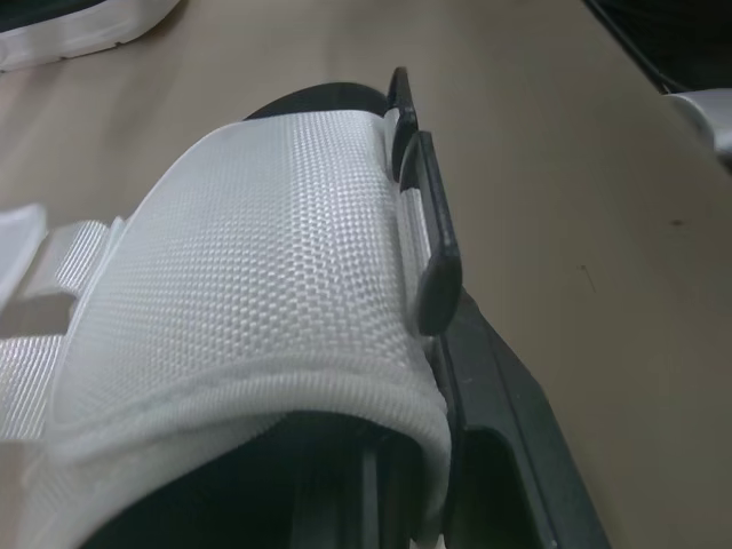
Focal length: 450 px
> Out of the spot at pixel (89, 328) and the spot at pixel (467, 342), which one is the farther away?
the spot at pixel (89, 328)
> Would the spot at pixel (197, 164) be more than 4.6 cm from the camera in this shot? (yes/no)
yes
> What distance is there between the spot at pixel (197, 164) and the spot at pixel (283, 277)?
~6.3 cm
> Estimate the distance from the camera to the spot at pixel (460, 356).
~6.3 cm
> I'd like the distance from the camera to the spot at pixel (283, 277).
~6.4 cm
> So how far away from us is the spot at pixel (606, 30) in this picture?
~18.9 cm
